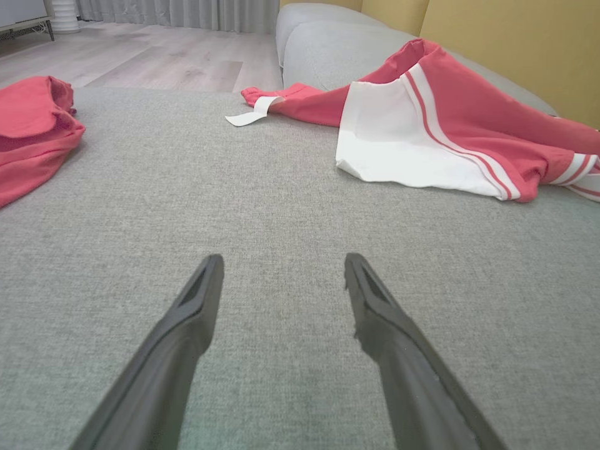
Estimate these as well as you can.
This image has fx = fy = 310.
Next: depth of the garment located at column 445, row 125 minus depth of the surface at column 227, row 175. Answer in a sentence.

The garment located at column 445, row 125 is 54 mm farther back.

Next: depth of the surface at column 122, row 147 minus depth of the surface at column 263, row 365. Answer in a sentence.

The surface at column 122, row 147 is 110 mm farther back.

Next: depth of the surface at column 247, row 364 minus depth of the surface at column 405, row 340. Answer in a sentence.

The surface at column 247, row 364 is 55 mm farther back.

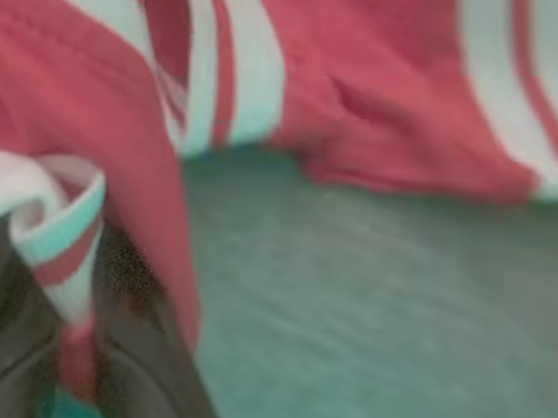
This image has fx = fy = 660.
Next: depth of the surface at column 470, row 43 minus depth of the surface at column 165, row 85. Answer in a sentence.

The surface at column 470, row 43 is 35 mm farther back.

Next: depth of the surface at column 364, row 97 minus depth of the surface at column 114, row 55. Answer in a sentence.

The surface at column 364, row 97 is 41 mm farther back.

